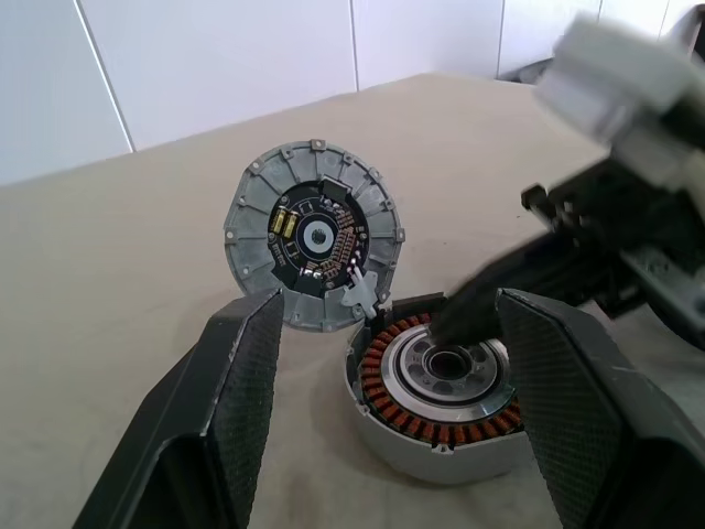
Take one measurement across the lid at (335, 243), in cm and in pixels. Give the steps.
Physical size ≈ 7.5 cm
Endpoints: (232, 205), (395, 266)
Size in the image = √((395 − 232)² + (266 − 205)²) = 174 px
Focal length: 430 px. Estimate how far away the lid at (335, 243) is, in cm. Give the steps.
Depth = focal length × physical size / size in the image = 430 × 7.5 / 174 = 18.5 cm
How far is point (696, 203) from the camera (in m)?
0.137
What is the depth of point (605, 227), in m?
0.147
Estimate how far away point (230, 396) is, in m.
0.066
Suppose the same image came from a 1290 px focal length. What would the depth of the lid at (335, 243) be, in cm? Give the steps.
Depth = focal length × physical size / size in the image = 1290 × 7.5 / 174 = 55.6 cm
